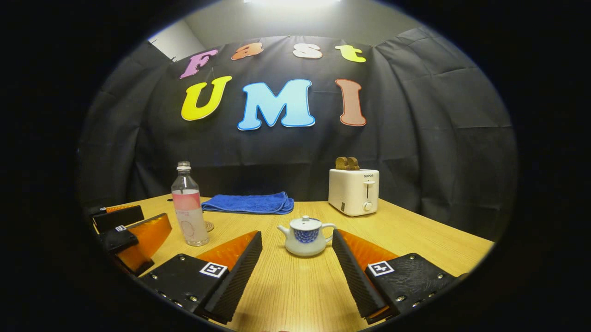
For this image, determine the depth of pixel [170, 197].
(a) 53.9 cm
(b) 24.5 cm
a
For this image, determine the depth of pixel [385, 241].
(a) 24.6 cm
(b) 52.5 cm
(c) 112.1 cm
a
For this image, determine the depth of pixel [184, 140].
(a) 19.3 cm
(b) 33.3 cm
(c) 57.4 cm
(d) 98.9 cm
c
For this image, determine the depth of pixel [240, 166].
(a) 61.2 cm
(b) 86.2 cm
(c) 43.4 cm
a
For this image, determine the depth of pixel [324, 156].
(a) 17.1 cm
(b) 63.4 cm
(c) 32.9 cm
b
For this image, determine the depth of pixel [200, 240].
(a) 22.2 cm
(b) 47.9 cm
a
